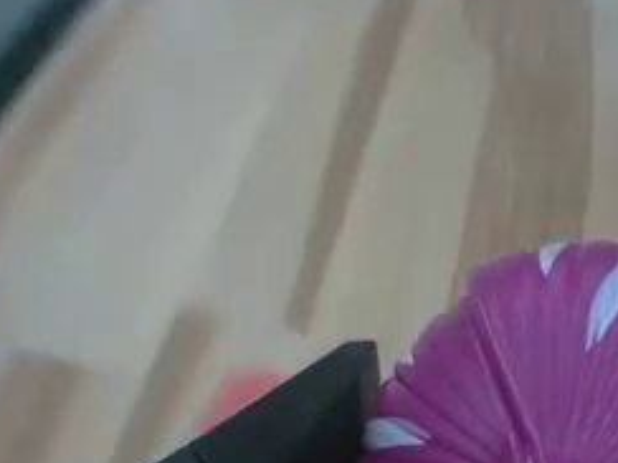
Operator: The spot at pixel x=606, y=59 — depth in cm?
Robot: 36.5 cm
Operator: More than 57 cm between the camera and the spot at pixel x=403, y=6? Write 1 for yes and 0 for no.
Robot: 0
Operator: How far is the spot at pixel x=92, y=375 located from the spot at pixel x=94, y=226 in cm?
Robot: 6.2 cm
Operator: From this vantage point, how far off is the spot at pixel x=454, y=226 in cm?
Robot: 30.5 cm
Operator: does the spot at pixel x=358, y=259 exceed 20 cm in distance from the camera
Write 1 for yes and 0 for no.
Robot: 1
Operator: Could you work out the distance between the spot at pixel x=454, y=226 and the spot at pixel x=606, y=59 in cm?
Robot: 12.8 cm
